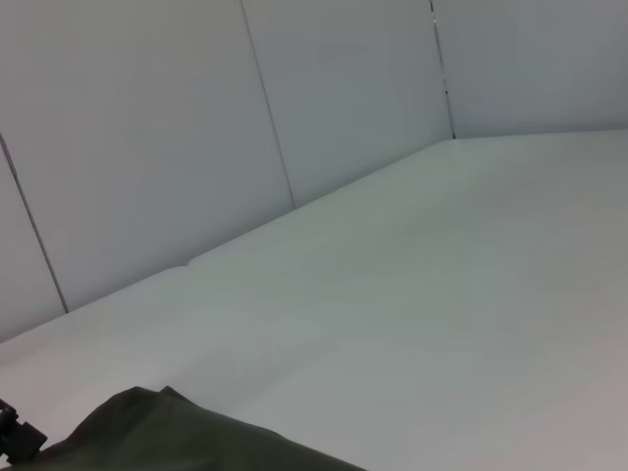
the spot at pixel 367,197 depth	40.2 in
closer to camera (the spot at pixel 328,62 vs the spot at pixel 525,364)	the spot at pixel 525,364
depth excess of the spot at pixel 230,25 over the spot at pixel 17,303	5.6 in
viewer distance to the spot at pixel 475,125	47.7 in
